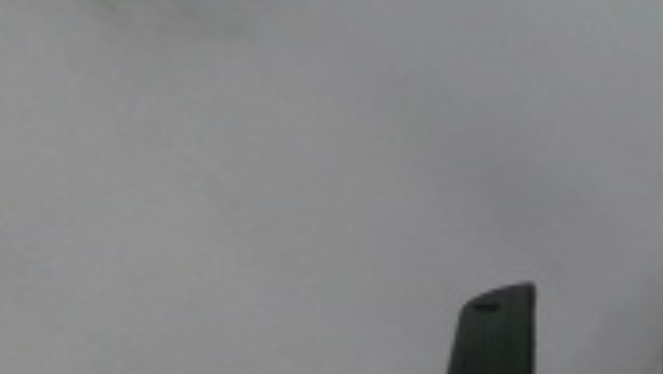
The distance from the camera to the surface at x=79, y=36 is 24.4 cm.
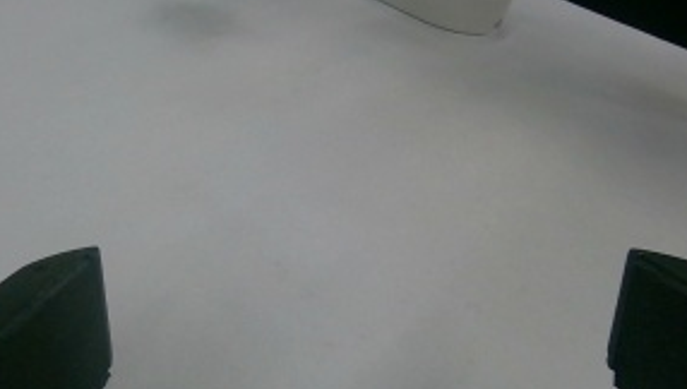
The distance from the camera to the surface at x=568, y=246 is 25.7 cm.
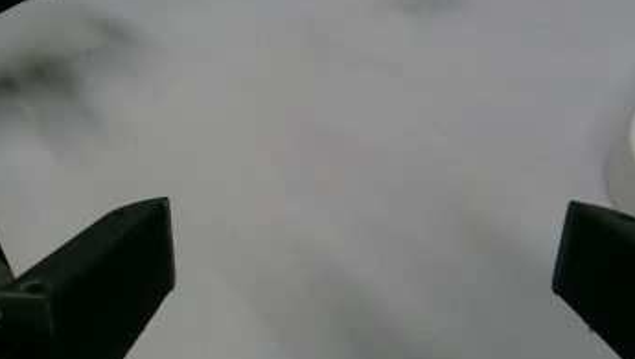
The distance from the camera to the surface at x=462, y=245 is 19.1 cm.
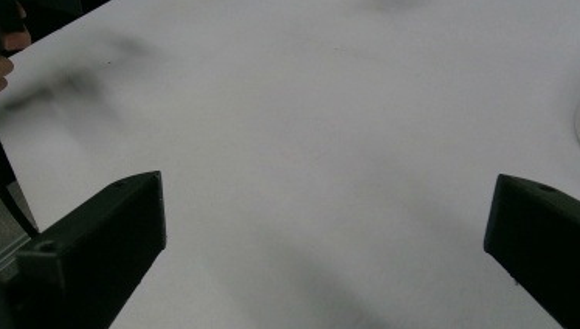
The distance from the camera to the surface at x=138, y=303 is 18.9 cm.
